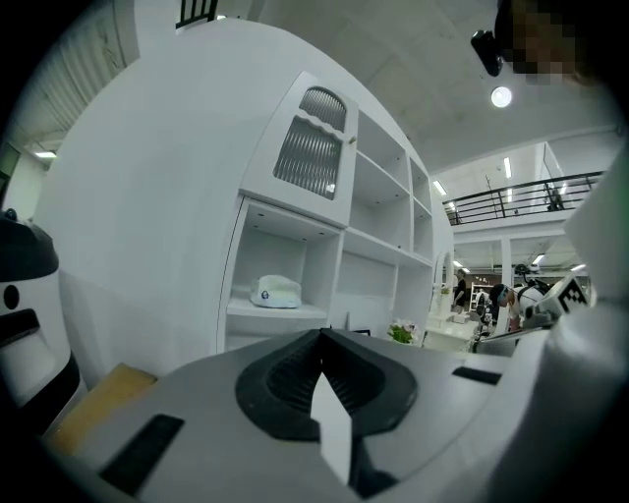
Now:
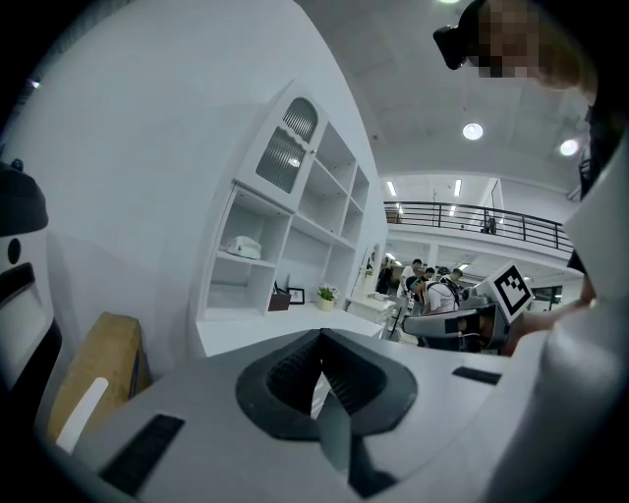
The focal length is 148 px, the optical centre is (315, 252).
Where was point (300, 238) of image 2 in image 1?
[357, 262]
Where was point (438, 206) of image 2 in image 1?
[497, 194]
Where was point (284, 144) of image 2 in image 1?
[309, 137]
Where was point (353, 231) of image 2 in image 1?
[424, 241]
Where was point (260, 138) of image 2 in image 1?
[274, 131]
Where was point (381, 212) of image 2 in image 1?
[444, 214]
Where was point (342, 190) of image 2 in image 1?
[401, 188]
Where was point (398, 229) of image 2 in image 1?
[462, 230]
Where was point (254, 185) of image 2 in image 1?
[274, 194]
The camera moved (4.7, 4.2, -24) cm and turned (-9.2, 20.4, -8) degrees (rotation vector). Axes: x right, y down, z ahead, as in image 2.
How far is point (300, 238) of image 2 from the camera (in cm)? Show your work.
Match in image 1: (357, 262)
Lens distortion: small
Corrected for the turn = (357, 262) rotated by (9.2, -20.4, 8) degrees = (303, 240)
Shift in x = 303 − 300 = 3 px, too small to triangulate
Depth ≈ 103.7 cm
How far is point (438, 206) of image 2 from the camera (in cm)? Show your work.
Match in image 1: (497, 194)
Lens distortion: too large to triangulate
Depth ≈ 394.1 cm
